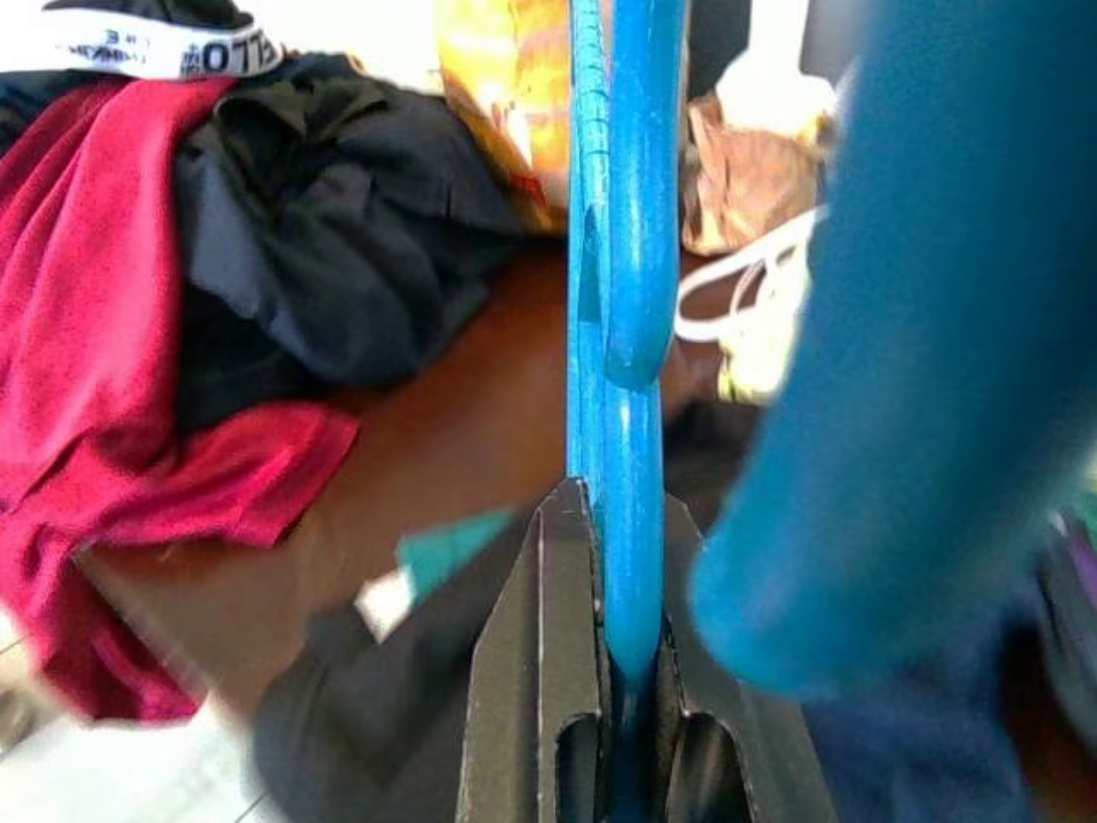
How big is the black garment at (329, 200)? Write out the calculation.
Physical size ≈ 21.8 cm
Edge pixels: (215, 116), (474, 309)
Apparent size = sqrt((474 - 215)^2 + (309 - 116)^2) = 323 px
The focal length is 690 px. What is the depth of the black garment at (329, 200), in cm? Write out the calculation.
Depth = focal length * physical size / apparent size = 690 * 21.8 / 323 = 46.6 cm
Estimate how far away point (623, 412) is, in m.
0.069
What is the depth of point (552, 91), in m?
0.518
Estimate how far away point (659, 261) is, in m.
0.065
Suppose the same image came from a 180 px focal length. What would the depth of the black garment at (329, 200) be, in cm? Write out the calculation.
Depth = focal length * physical size / apparent size = 180 * 21.8 / 323 = 12.1 cm
